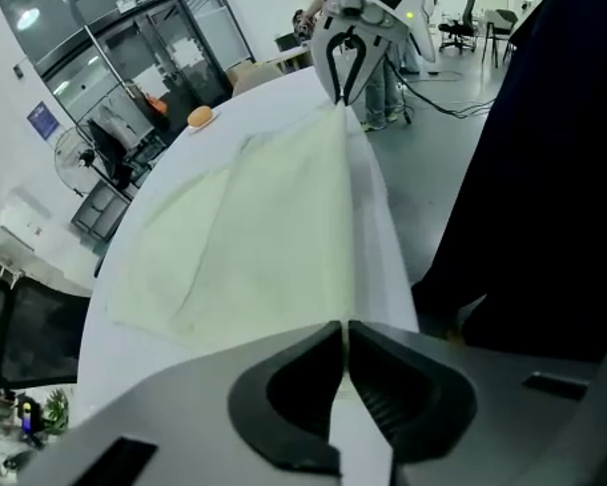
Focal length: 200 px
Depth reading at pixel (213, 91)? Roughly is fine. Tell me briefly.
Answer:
Seen from the camera, pixel (213, 91) lies at a depth of 314 cm.
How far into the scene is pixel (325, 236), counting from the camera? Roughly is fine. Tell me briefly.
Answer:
From the viewpoint of this photo, pixel (325, 236) is 18 cm away.
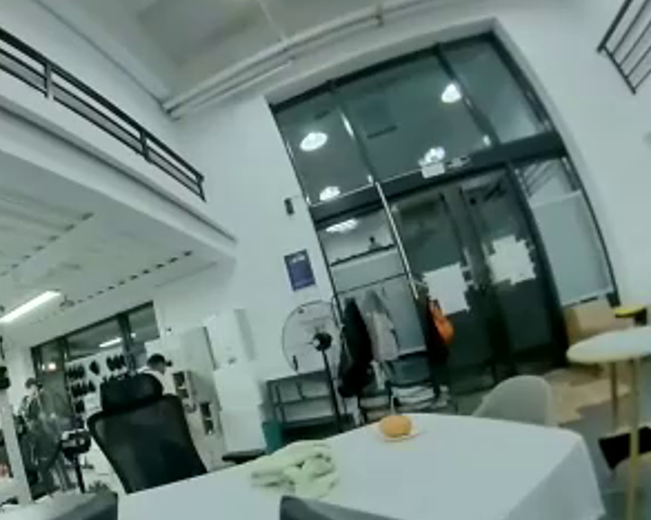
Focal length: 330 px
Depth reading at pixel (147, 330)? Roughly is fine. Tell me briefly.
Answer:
Seen from the camera, pixel (147, 330) lies at a depth of 447 cm.
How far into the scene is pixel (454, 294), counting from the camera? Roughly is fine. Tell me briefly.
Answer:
From the viewpoint of this photo, pixel (454, 294) is 411 cm away.
